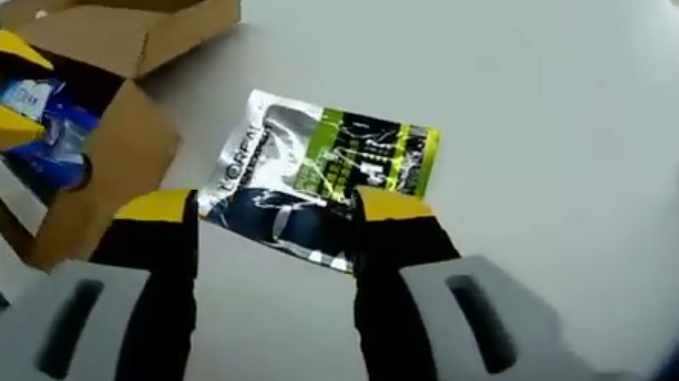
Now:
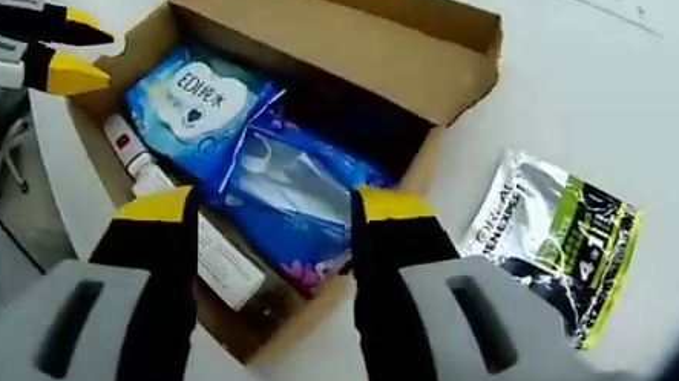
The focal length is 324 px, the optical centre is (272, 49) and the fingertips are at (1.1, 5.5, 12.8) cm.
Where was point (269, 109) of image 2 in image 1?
[56, 98]
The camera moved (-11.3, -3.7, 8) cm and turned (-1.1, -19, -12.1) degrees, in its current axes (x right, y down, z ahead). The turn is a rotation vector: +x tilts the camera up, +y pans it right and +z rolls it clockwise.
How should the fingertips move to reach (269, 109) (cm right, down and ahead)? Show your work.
In image 1: (56, 98)
Lens distortion: too large to triangulate
Depth by eye ≈ 23.1 cm
Right of the camera = (x - centre x) · depth / focal length = (269 - 272) · 23.1 / 324 = -0.2 cm
Down from the camera = (y - centre y) · depth / focal length = (109 - 49) · 23.1 / 324 = 4.3 cm
Offset = (right, down, depth) - fingertips = (-0.2, 4.3, 23.1) - (1.1, 5.5, 12.8) = (-1.3, -1.2, 10.3) cm
Would the fingertips close on that exact spot? no
